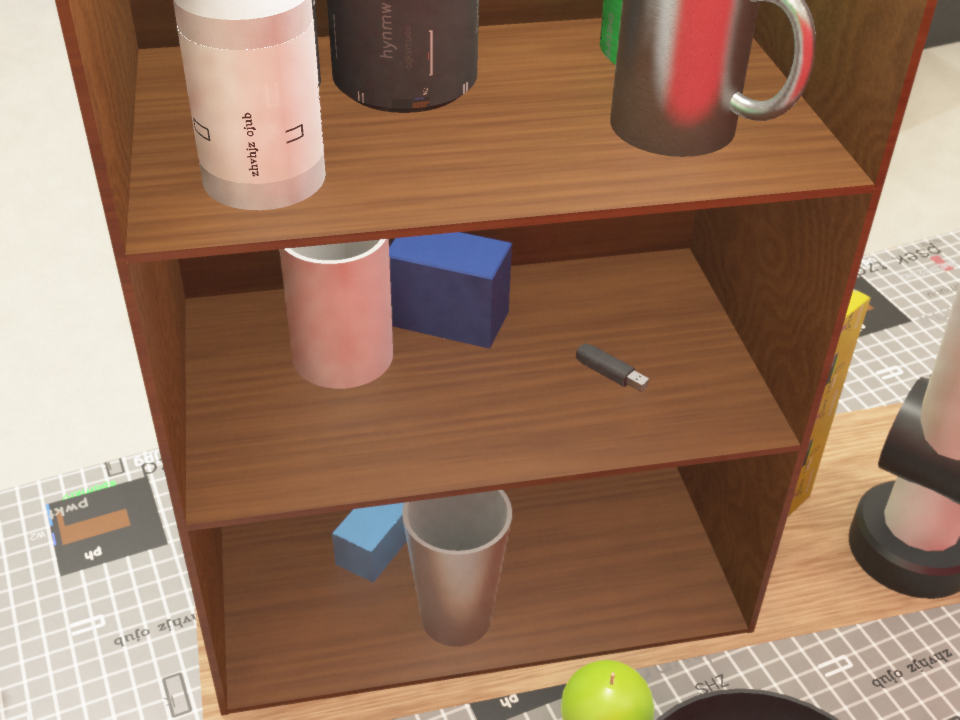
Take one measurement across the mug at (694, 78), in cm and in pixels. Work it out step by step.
Actual size ≈ 9.9 cm
Endpoints: (614, 78), (809, 78)
Size in the image = 809 - 614 = 195 px
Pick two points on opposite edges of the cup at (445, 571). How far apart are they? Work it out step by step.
Actual size ≈ 6.0 cm
Endpoints: (413, 576), (501, 565)
Size in the image = √((501 - 413)² + (576 - 565)²) = 89 px
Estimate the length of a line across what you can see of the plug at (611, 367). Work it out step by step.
Actual size ≈ 5.2 cm
Endpoints: (578, 349), (646, 387)
Size in the image = √((646 - 578)² + (387 - 349)²) = 78 px
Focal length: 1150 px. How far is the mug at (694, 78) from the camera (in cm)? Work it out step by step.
Depth = focal length × actual size / size in the image = 1150 × 9.9 / 195 = 58.4 cm
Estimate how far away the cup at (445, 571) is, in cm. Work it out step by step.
Depth = focal length × actual size / size in the image = 1150 × 6.0 / 89 = 77.5 cm
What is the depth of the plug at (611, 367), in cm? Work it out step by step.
Depth = focal length × actual size / size in the image = 1150 × 5.2 / 78 = 76.7 cm
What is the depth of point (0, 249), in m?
2.274
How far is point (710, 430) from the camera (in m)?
0.717
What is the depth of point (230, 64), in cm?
50.7
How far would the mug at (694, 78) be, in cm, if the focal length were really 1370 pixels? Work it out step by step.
Depth = focal length × actual size / size in the image = 1370 × 9.9 / 195 = 69.6 cm
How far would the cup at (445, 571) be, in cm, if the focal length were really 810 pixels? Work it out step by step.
Depth = focal length × actual size / size in the image = 810 × 6.0 / 89 = 54.6 cm
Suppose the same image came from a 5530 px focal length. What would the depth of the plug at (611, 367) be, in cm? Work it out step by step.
Depth = focal length × actual size / size in the image = 5530 × 5.2 / 78 = 368.7 cm
